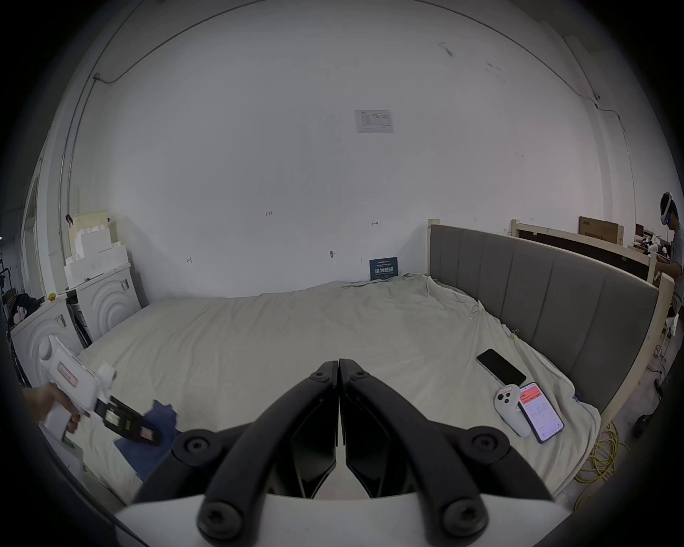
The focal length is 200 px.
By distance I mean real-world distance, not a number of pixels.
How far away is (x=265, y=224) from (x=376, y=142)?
0.815 metres

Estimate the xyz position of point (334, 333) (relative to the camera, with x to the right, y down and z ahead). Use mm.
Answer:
(-27, 208, 683)

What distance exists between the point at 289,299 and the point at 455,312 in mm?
787

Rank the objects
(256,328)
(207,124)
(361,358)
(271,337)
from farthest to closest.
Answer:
(207,124) → (256,328) → (271,337) → (361,358)

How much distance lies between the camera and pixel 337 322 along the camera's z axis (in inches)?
29.71

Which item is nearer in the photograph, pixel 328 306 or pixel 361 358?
pixel 361 358

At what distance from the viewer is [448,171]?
1.096 metres

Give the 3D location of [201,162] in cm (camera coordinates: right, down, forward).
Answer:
(-90.2, -71.7, 96.0)

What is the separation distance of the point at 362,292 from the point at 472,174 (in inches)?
44.19

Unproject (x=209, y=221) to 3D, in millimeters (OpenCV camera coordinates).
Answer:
(-843, -332, 1078)

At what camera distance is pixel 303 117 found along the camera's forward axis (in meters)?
0.949

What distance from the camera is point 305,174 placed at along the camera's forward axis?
105.7 centimetres

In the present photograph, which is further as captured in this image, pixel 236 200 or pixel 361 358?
pixel 236 200

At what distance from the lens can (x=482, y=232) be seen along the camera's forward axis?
65.3 centimetres

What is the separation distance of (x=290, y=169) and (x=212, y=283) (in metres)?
0.893

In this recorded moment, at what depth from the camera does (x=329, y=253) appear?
1197 mm

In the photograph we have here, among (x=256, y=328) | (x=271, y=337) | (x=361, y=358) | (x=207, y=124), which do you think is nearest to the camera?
(x=361, y=358)

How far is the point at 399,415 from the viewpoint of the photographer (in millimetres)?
57

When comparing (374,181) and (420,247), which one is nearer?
(374,181)

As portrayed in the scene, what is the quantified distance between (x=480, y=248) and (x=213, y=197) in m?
1.437

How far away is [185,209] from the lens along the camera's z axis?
3.396 ft

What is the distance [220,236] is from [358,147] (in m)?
1.001

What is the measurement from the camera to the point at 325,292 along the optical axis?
3.556 ft
